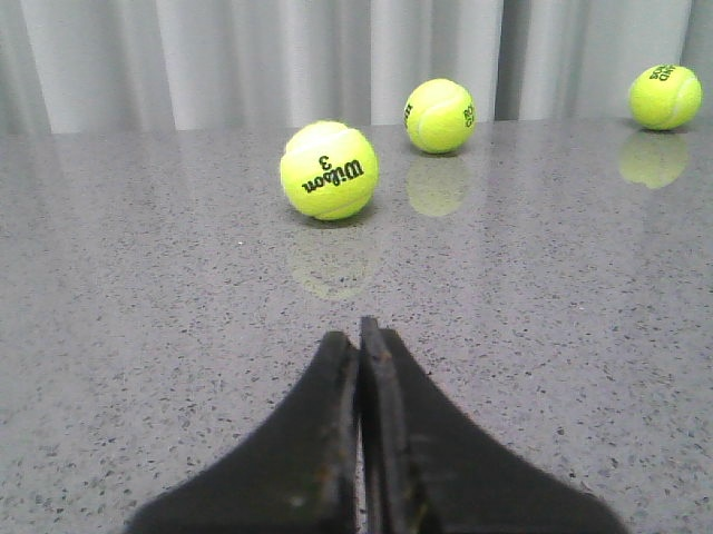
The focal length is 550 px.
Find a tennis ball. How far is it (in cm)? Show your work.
Pixel: (329, 169)
Endpoints: (329, 121), (329, 220)
Span in pixels = 220 - 121 = 99 px
Physical span ≈ 6.6 cm
Distance = focal length × physical span / span in pixels = 550 × 6.6 / 99 = 36.7 cm
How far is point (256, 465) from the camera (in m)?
0.064
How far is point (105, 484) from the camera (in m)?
0.185
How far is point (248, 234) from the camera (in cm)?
37.3
